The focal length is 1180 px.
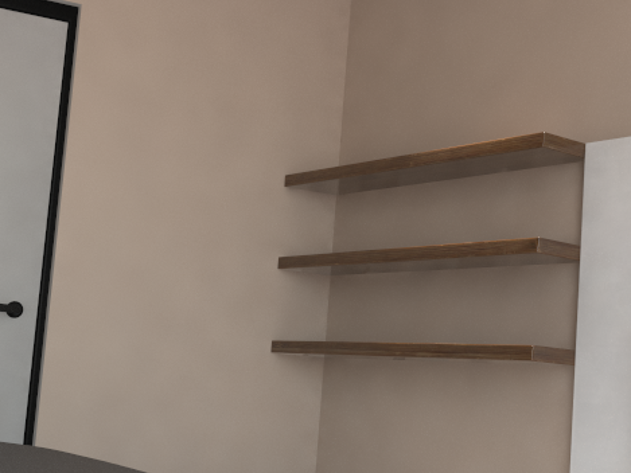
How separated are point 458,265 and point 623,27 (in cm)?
96

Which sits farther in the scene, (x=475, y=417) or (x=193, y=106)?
(x=193, y=106)

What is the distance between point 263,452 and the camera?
454 centimetres

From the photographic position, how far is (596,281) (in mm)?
3585

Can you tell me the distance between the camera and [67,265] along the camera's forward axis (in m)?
4.27

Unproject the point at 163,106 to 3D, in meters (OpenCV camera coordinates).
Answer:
(-0.57, -0.49, 4.48)

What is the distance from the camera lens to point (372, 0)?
4.77 meters

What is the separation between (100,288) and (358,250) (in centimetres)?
100

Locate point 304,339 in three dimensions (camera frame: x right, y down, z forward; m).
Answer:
(-0.04, 0.40, 4.66)

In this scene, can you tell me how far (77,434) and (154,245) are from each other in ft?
2.42

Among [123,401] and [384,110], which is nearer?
[123,401]

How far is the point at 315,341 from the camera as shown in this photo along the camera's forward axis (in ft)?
14.3

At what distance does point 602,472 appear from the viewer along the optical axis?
347 cm

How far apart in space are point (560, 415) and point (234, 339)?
54.3 inches

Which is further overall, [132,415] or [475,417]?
[132,415]

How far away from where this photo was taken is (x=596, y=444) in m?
3.50

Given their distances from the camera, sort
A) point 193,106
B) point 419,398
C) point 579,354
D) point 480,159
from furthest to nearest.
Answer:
point 193,106
point 419,398
point 480,159
point 579,354

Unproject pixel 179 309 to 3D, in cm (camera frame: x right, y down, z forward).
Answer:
(-50, 27, 444)

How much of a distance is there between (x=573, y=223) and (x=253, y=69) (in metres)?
1.53

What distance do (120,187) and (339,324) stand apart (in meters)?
1.00

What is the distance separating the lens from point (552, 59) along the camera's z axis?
12.9 ft

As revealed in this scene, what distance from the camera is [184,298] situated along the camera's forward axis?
4.45m

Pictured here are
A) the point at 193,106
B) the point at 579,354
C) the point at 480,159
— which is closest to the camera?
the point at 579,354
